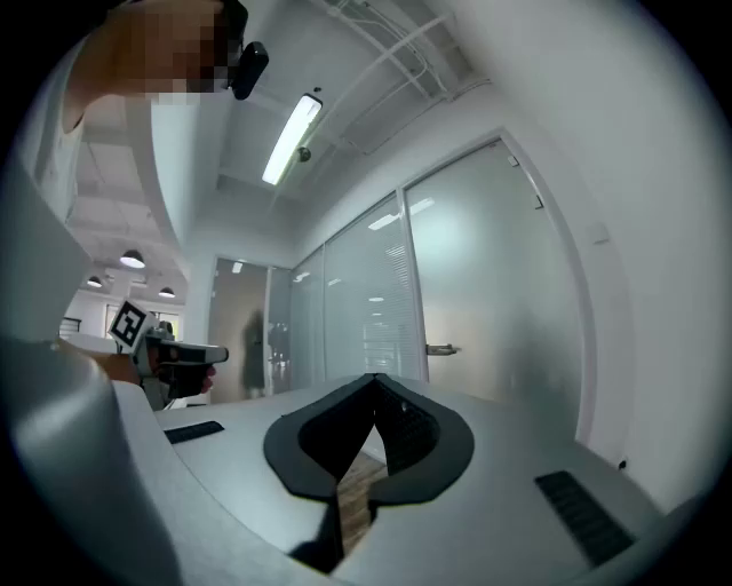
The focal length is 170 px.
Operator: Depth-wise, which is further back, the spot at pixel (313, 351) or the handle at (443, 350)?
Robot: spot at pixel (313, 351)
Operator: What's the depth to the spot at pixel (317, 168) in feet? Digits only.
Robot: 7.8
Operator: Estimate the distance between the camera and the spot at pixel (212, 293). (in feet) Digits only.
Robot: 6.8
